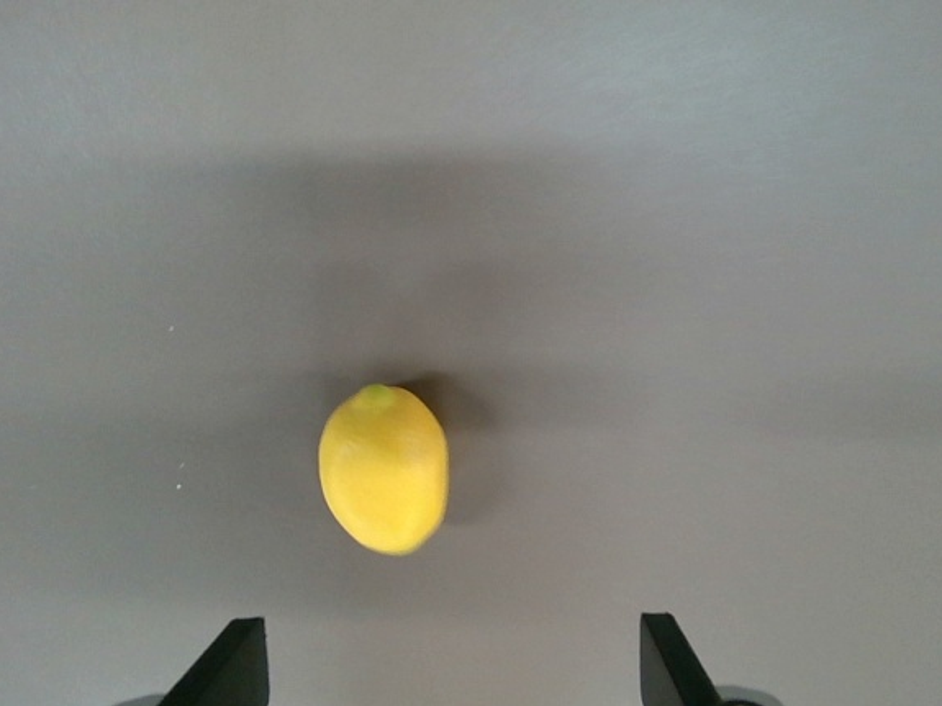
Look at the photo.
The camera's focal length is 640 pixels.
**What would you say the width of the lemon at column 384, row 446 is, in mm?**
Probably around 64 mm.

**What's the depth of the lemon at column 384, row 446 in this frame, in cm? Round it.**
It's about 30 cm away.

